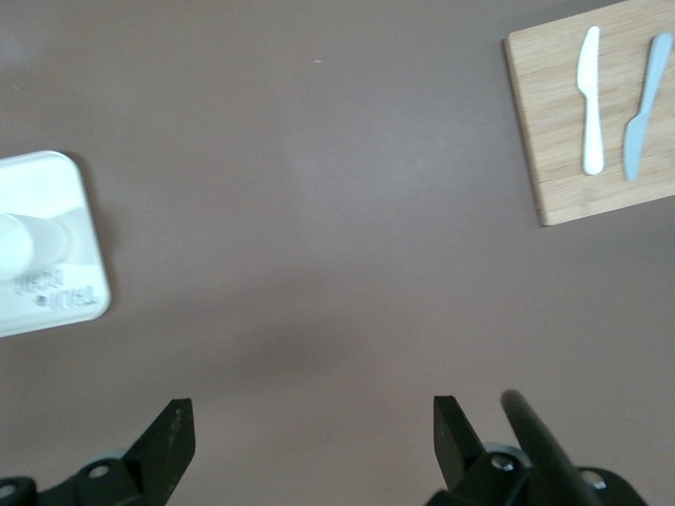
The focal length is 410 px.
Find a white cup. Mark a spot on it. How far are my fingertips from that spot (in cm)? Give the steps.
Where the fingertips would meet: at (313, 403), depth ≈ 16.4 cm
White cup: at (34, 242), depth ≈ 46.3 cm
Forward = object depth − fingertip depth = 46.3 − 16.4 = 29.9 cm
Right of the fingertips ≈ -34.0 cm
Down from the fingertips ≈ -7.3 cm
Total distance = √(forward² + right² + down²) = √(29.9² + (-34.0)² + (-7.3)²) = 45.9 cm
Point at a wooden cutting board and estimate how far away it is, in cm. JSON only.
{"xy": [542, 53], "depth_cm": 48.7}
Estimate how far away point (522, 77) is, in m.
0.490
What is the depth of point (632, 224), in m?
0.517
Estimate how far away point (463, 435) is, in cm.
11.9
